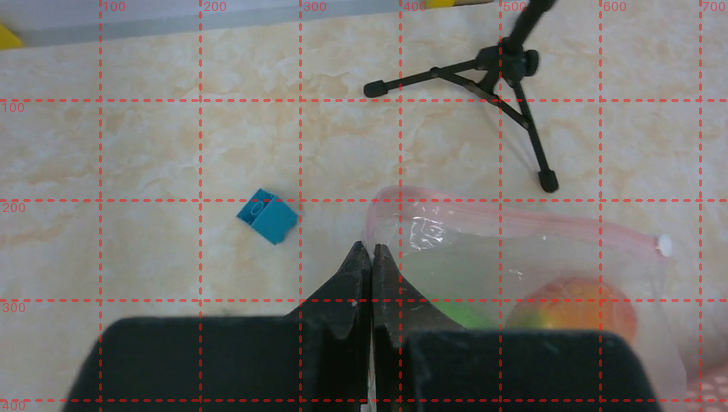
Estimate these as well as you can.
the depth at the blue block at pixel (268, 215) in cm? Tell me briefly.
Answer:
I'd say 29.3 centimetres.
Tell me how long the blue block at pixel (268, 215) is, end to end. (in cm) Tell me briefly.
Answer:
Somewhere around 4.4 centimetres.
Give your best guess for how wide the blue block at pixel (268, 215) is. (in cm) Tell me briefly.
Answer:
3.2 centimetres, roughly.
